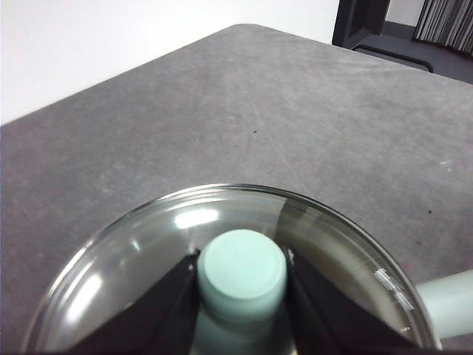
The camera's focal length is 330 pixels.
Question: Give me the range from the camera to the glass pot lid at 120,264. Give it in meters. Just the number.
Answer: 0.160

